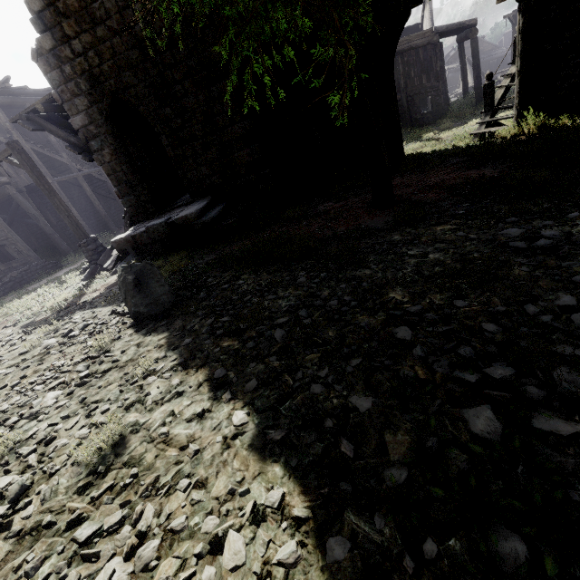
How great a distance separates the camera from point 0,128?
1792cm

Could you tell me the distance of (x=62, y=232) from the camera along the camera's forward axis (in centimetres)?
2184

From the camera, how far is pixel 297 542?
1.61 meters

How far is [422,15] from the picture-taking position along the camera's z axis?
73.9 ft

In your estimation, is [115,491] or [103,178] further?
[103,178]

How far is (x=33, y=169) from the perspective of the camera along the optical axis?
32.3 ft

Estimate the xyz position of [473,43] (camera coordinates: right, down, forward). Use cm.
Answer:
(1159, -1559, 1831)

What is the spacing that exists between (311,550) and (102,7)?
520 inches

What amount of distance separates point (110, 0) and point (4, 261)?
1663cm

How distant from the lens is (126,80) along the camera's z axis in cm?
944

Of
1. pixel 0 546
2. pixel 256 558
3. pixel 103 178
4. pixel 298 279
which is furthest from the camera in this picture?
pixel 103 178

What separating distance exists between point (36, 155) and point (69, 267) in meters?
12.2

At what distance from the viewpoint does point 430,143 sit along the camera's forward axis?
598 inches

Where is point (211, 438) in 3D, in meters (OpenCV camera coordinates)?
(-0.65, 1.23, 2.40)

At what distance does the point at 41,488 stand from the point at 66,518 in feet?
1.66

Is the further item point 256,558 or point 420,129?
point 420,129

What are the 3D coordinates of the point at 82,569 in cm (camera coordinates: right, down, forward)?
(-129, 173, 179)

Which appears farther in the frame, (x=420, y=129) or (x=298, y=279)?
(x=420, y=129)

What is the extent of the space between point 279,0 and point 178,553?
186 inches

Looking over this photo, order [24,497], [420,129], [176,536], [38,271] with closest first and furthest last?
1. [176,536]
2. [24,497]
3. [38,271]
4. [420,129]

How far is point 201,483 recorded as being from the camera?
208 cm

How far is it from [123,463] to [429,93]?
25.9 m

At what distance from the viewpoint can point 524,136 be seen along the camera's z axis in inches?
362
